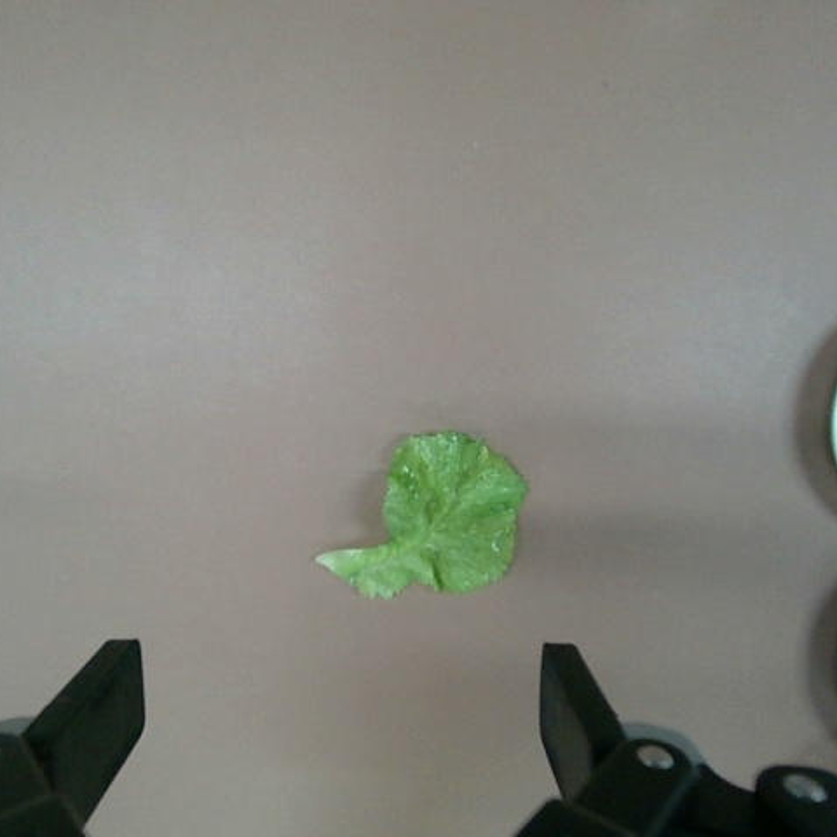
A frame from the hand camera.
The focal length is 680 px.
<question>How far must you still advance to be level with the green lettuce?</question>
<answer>Around 0.363 m to go.</answer>
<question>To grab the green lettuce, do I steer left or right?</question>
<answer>Right for the green lettuce.</answer>
